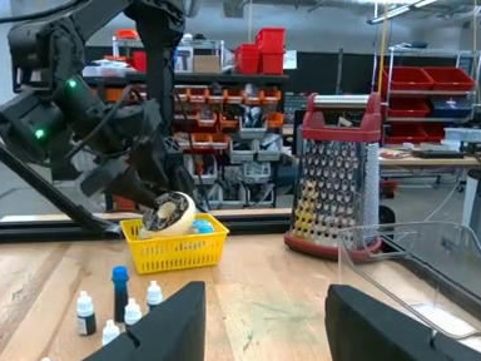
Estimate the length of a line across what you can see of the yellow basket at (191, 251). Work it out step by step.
Actual size ≈ 14.1 cm
Edge pixels: (130, 247), (224, 239)
Apparent size = √((224 - 130)² + (247 - 239)²) = 94 px
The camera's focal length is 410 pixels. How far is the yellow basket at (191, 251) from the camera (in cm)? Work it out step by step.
Distance from the camera = focal length × actual size / apparent size = 410 × 14.1 / 94 = 61.5 cm
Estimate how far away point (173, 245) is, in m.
0.594
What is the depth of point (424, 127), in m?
3.295
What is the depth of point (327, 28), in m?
4.249
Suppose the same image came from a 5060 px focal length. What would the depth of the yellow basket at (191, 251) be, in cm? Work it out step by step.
Distance from the camera = focal length × actual size / apparent size = 5060 × 14.1 / 94 = 759.0 cm
